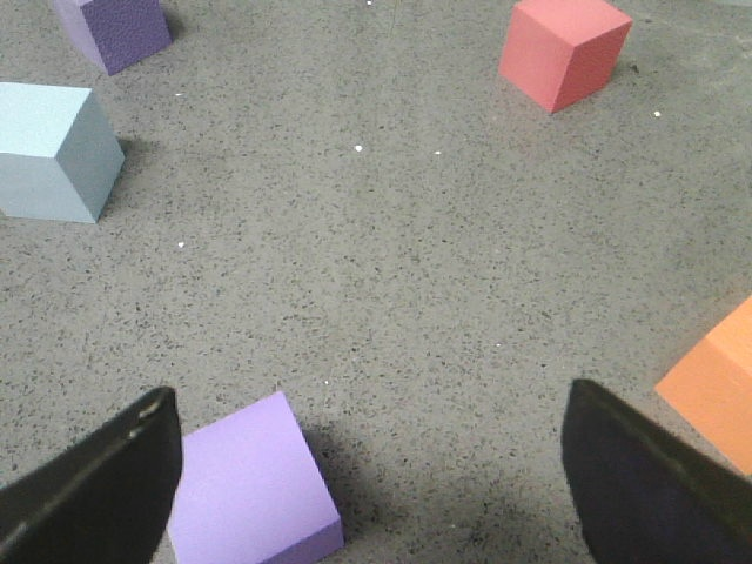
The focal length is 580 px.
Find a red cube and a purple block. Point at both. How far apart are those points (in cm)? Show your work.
Red cube: pixel (562, 47), depth ≈ 41.0 cm
Purple block: pixel (254, 504), depth ≈ 22.8 cm
Difference in the image plane ≈ 30.6 cm
Depth difference = 41.0 − 22.8 = 18.2 cm
Straight-line distance = √(difference in the image plane² + depth difference²) = √(30.6² + 18.2²) = 35.6 cm
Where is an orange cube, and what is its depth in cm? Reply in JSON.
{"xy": [709, 387], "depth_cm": 28.7}
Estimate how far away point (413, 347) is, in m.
0.335
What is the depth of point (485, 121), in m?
0.444
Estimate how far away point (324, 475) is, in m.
0.293
